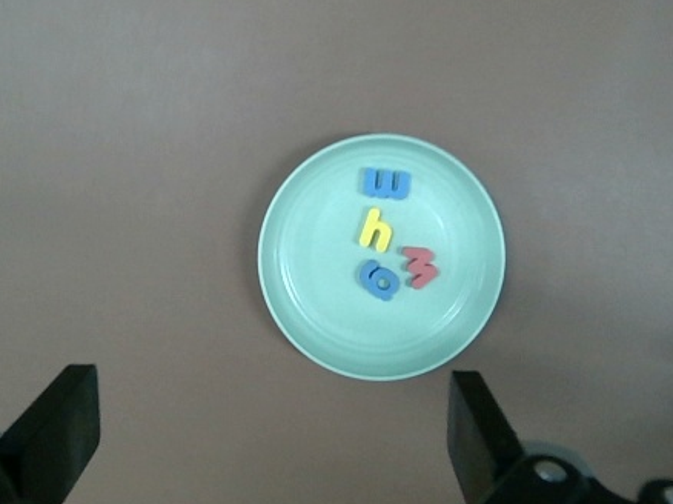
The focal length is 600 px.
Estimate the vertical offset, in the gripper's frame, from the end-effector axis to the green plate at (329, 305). Down 77 mm.
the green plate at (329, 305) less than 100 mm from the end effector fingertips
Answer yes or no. No.
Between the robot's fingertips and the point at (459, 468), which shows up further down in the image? The point at (459, 468).
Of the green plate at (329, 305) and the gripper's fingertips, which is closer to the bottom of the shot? The gripper's fingertips.
